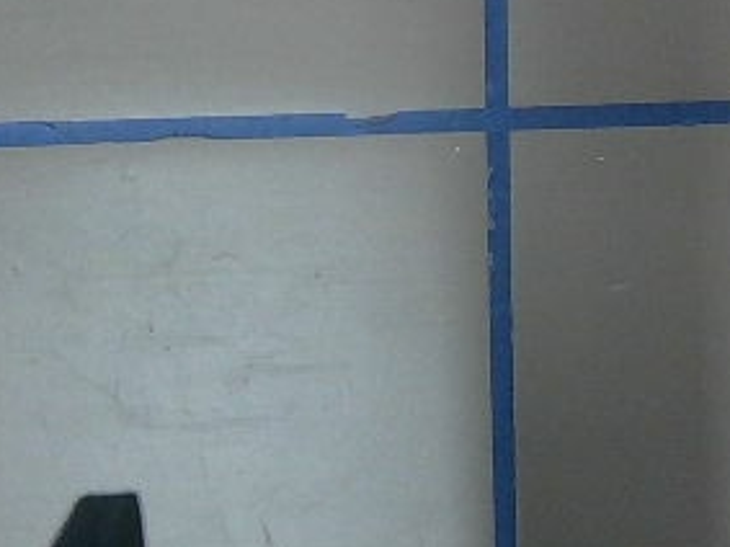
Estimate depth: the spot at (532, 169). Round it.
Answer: 0.50 metres
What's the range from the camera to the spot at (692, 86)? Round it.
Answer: 0.50 metres
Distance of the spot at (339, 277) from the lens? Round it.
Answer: 0.52 metres
